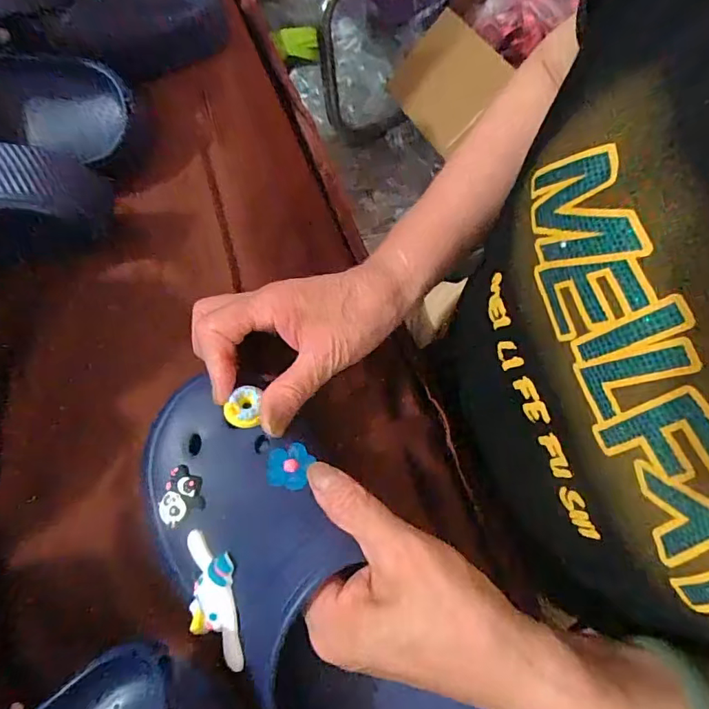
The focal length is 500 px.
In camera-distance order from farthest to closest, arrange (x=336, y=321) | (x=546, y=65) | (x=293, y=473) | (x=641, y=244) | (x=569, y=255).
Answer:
1. (x=546, y=65)
2. (x=336, y=321)
3. (x=293, y=473)
4. (x=569, y=255)
5. (x=641, y=244)

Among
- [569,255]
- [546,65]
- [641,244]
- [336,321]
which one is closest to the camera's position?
[641,244]

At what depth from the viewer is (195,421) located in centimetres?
27.3

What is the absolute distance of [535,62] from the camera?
0.329 m

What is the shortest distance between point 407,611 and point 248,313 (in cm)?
16.3

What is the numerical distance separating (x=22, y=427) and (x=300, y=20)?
133.2 cm

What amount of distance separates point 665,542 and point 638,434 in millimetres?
40

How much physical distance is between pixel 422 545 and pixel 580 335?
0.344 ft

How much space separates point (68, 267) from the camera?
0.372m

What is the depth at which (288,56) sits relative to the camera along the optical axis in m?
1.293

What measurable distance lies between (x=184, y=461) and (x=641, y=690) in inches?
9.27

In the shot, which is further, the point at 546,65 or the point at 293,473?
the point at 546,65

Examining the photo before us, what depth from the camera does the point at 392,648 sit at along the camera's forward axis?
193 millimetres

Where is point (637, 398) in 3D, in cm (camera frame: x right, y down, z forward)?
(10.4, 1.6, 18.4)

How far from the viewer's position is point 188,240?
397 millimetres

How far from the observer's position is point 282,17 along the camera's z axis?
1.272m

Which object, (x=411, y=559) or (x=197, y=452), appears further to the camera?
(x=197, y=452)

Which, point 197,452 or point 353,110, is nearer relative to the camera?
point 197,452

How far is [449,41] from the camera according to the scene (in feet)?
3.276

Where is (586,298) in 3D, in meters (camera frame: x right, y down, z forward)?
(0.090, -0.022, 0.194)

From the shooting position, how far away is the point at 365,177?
1.129 m

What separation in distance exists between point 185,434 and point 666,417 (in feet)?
0.737

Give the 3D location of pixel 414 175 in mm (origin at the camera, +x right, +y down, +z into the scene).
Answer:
(137, -406, 1137)
